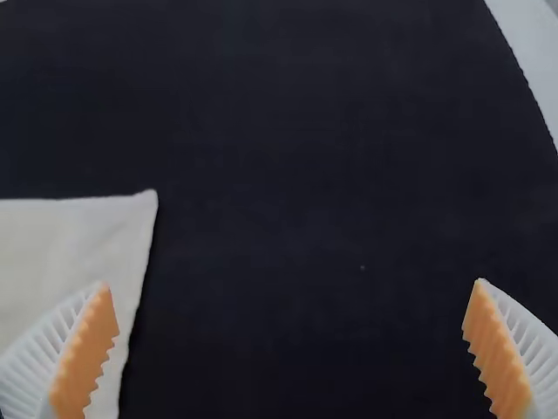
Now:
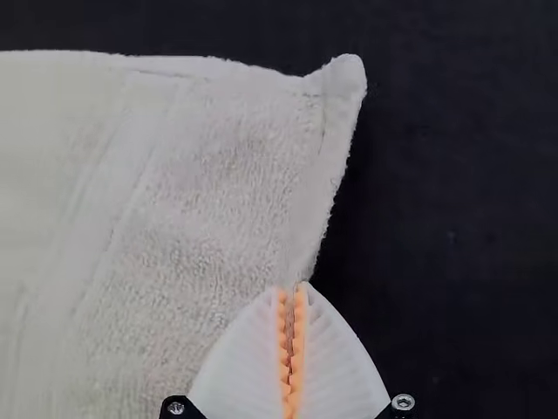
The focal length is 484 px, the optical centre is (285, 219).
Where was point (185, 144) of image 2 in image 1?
[84, 236]
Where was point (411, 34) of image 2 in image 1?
[177, 166]
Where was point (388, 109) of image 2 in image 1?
[165, 206]
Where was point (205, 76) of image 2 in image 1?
[88, 205]
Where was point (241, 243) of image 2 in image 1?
[111, 271]
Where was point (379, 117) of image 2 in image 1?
[161, 210]
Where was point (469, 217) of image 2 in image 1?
[201, 243]
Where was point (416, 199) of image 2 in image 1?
[177, 241]
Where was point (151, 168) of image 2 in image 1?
[71, 248]
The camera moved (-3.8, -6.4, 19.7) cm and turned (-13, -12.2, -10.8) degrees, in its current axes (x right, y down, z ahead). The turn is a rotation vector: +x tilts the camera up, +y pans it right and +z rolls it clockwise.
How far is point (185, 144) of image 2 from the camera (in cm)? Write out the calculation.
Same point in image 1: (84, 236)
Lens distortion: too large to triangulate
Depth by eye ≈ 15.9 cm
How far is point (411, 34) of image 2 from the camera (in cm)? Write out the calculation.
Same point in image 1: (177, 166)
Lens distortion: too large to triangulate
Depth by eye ≈ 16.7 cm
